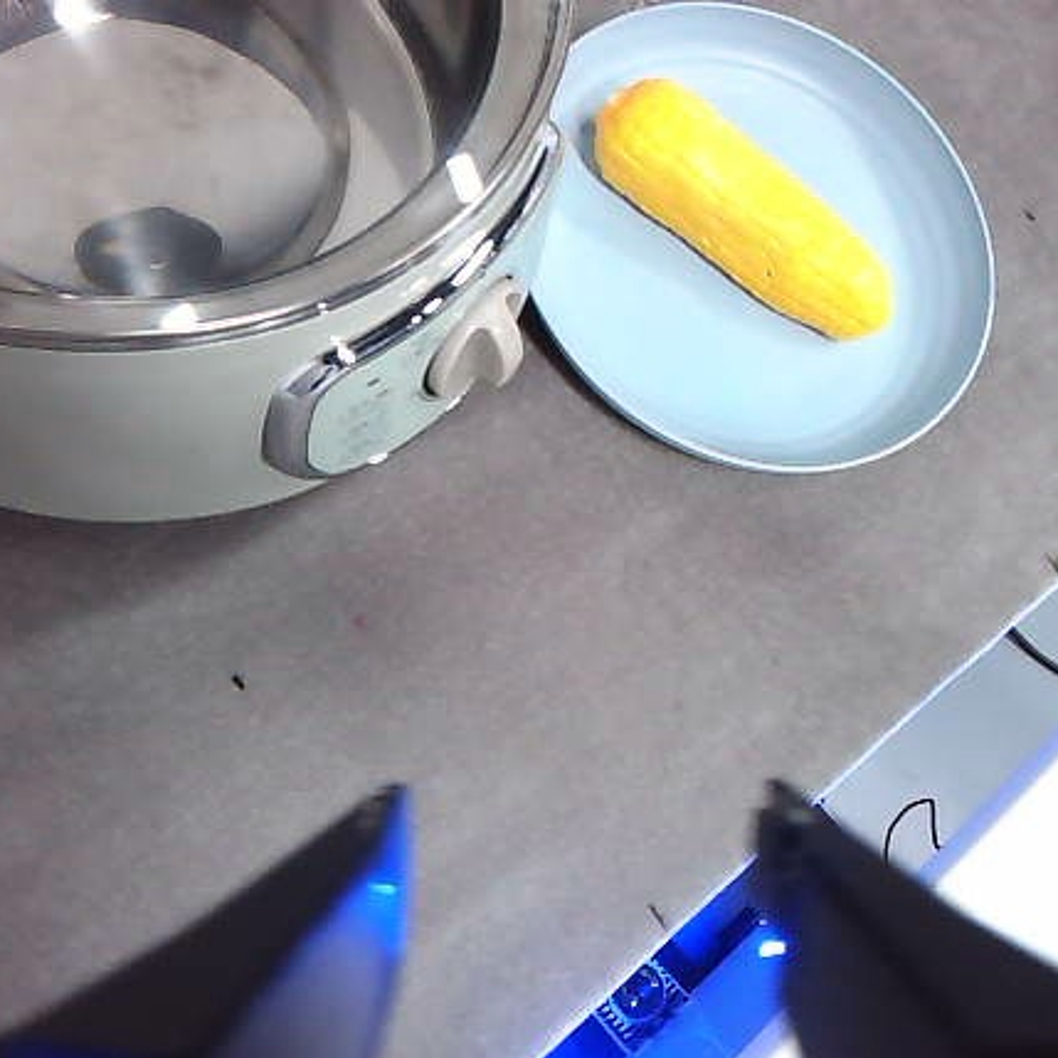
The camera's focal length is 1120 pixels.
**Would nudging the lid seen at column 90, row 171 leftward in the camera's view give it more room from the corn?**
yes

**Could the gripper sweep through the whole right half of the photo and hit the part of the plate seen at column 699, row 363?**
yes

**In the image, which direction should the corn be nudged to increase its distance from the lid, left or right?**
right

